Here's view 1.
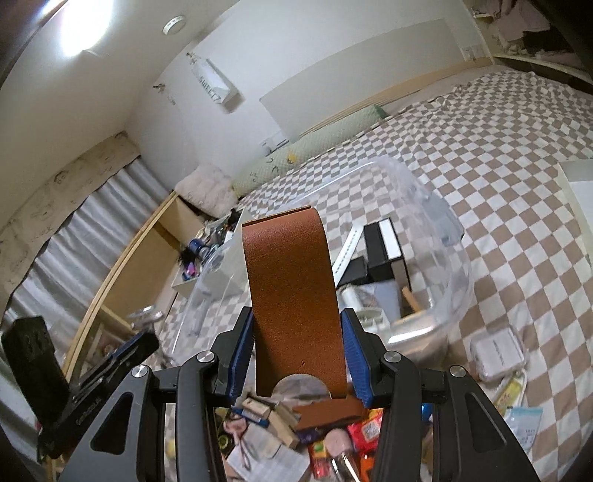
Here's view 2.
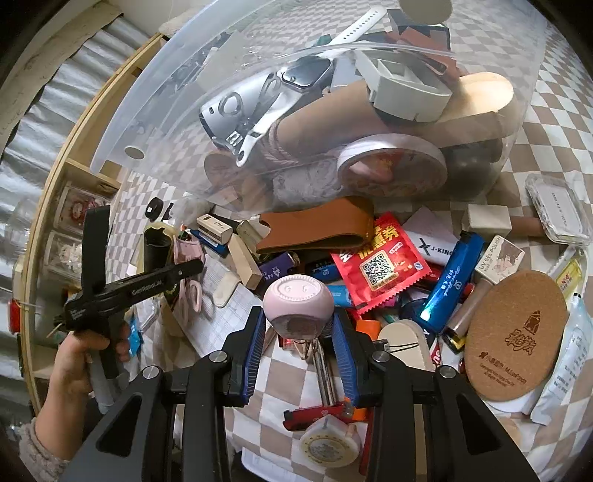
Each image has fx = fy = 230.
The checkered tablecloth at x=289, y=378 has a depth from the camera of 7.5 inches.
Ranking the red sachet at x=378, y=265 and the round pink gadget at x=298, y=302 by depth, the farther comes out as the red sachet.
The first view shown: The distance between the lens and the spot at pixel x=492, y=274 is 10.2 inches.
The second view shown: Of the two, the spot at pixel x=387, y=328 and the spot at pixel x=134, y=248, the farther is the spot at pixel x=134, y=248.
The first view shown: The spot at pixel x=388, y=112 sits 36.2 inches from the camera.
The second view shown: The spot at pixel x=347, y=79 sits 5.5 inches from the camera.
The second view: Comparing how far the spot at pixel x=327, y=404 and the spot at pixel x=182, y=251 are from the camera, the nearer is the spot at pixel x=327, y=404.
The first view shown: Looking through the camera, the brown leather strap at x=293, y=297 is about 4.5 inches away.
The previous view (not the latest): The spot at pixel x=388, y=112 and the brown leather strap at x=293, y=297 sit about 46.5 inches from each other.
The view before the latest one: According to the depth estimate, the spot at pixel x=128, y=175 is 42.0 inches from the camera.
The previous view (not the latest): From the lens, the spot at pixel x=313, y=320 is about 4.3 inches away.
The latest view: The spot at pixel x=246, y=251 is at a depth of 9.7 inches.
